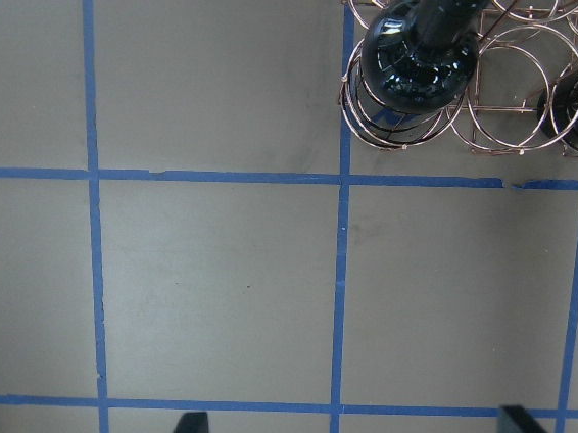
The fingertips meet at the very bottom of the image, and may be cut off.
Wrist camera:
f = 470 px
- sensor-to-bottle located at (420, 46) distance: 25.4 centimetres.
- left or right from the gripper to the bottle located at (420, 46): Right.
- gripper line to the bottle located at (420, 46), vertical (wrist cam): Up: 15.7 centimetres.
